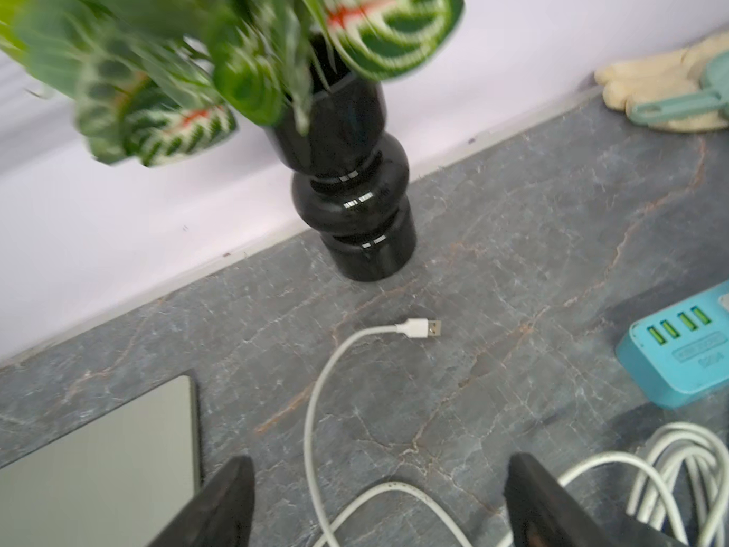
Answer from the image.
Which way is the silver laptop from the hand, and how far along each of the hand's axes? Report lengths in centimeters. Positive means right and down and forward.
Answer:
[-26.8, +21.8, +10.7]
